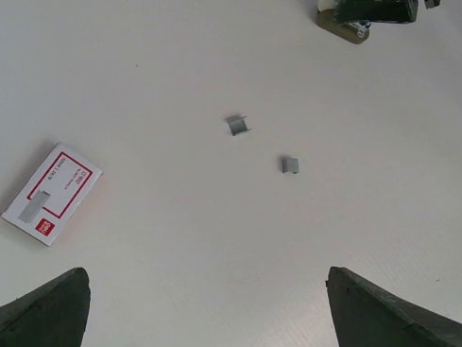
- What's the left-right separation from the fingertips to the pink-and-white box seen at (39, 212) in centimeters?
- Left by 12.1 centimetres.
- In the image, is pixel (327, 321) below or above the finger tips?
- Below.
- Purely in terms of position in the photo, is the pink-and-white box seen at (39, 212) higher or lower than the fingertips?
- Higher.
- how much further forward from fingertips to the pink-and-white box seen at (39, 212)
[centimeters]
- 11.2 centimetres.
